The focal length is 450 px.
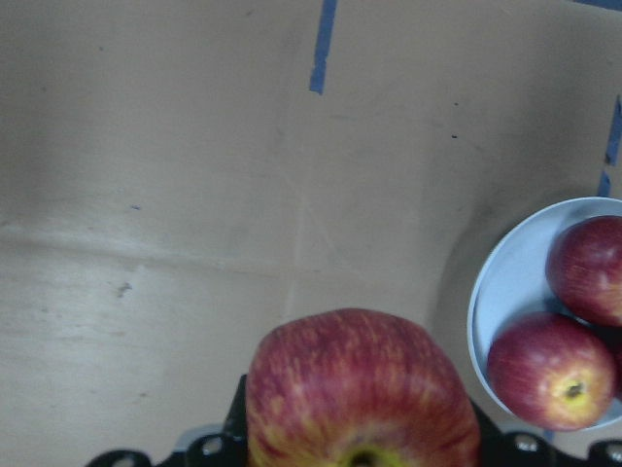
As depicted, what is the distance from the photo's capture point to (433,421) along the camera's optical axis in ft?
0.385

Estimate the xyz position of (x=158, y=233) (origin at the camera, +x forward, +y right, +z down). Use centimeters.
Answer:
(32.7, -11.5, 0.3)

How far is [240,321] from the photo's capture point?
0.339m

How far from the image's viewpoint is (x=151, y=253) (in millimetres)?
328

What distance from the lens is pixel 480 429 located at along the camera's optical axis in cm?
11.4

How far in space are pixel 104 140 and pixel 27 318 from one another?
0.141 metres

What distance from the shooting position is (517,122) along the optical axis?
1.117 ft

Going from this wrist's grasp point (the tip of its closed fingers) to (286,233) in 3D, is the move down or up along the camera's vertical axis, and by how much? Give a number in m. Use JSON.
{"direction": "up", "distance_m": 0.057}

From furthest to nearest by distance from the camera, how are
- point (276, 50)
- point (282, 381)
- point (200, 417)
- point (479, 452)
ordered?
point (200, 417) > point (276, 50) > point (282, 381) > point (479, 452)

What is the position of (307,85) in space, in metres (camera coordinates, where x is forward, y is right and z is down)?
(0.325, -0.007, -0.105)

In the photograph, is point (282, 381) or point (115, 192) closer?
point (282, 381)

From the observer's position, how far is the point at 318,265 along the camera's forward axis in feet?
1.114

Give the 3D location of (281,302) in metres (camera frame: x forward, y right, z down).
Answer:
(0.340, -0.027, 0.054)

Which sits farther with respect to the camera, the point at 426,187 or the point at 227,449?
the point at 426,187

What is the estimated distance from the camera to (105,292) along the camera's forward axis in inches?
12.92

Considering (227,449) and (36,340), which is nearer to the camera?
(227,449)

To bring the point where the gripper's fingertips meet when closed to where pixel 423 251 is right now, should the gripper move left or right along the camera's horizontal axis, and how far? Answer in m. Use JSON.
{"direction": "right", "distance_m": 0.071}

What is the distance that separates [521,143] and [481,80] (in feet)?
0.187

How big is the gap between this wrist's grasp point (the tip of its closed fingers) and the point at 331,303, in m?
0.184

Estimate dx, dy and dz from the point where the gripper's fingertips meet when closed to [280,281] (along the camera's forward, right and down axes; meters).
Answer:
(0.179, -0.038, -0.021)

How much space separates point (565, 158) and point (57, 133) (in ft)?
1.230

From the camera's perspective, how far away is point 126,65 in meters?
0.313

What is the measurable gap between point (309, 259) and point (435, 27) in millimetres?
194

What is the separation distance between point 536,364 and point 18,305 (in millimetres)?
364

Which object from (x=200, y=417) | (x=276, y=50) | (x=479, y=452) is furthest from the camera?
(x=200, y=417)

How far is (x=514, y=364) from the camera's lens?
308 millimetres

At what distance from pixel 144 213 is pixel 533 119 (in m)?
0.298
